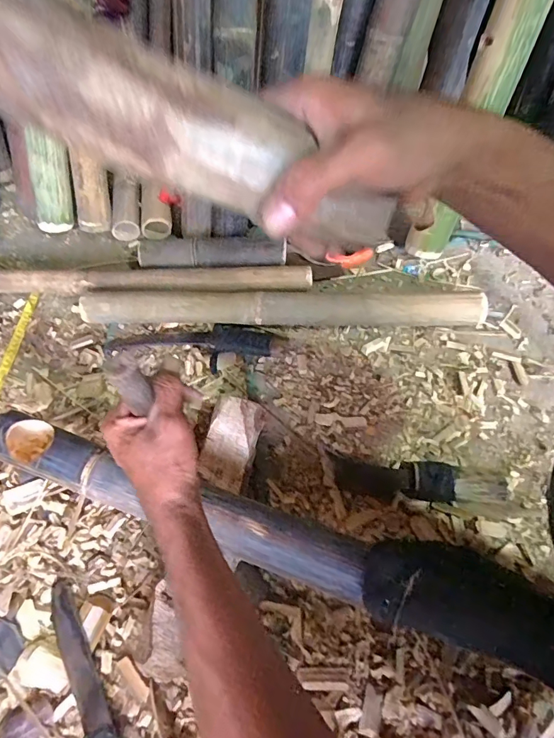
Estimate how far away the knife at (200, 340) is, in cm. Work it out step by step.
Opposite edges: (106, 354), (284, 337)
Physical size across the line of sight ≈ 29.3 cm
Size in pixels = √((284 − 106)² + (354 − 337)²) = 179 px
Focal length ≈ 430 px
Depth = focal length × physical size / size in pixels = 430 × 29.3 / 179 = 70.4 cm
